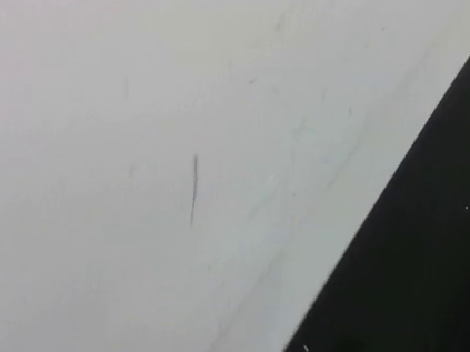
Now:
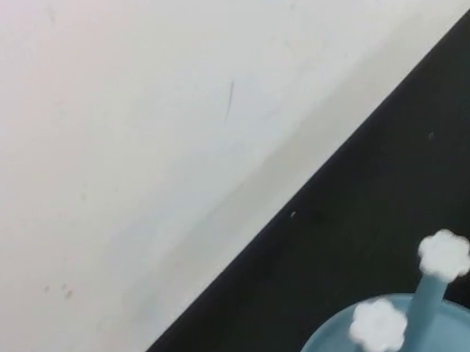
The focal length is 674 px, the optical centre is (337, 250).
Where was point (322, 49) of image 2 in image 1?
[326, 88]
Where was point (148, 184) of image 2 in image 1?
[71, 333]
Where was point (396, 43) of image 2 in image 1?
[406, 89]
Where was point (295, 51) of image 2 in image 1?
[291, 88]
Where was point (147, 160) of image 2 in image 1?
[62, 288]
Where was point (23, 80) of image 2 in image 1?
out of view
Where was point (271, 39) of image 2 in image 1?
[257, 64]
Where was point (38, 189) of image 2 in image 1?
out of view
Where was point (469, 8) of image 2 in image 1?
out of view
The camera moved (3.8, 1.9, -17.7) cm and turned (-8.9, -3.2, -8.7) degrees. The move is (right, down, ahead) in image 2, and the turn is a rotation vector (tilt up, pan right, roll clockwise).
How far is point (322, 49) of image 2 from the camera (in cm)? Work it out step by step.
In image 1: (326, 88)
Lens distortion: small
With the camera's turn undone = (326, 88) rotated by (8.9, 3.2, 8.7) degrees = (398, -25)
Shift in x = 398 - 322 = 76 px
Pixels from centre = 398 - 337 = 61 px
Depth = (focal length * move right - pixels from centre * move ahead) / shift = (674 * 3.8 - 61 * (-17.7)) / 76 = (2561.2 - (-1079.7)) / 76 = 3640.9 / 76 = 47.9 cm
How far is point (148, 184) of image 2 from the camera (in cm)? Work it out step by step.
In image 1: (71, 333)
Lens distortion: small
With the camera's turn undone = (71, 333) rotated by (8.9, 3.2, 8.7) degrees = (113, 190)
Shift in x = 113 - 148 = -35 px
Pixels from centre = 113 - 337 = -224 px
Depth = (focal length * move right - pixels from centre * move ahead) / shift = (674 * 3.8 - (-224) * (-17.7)) / (-35) = (2561.2 - 3964.8) / (-35) = -1403.6 / (-35) = 40.1 cm
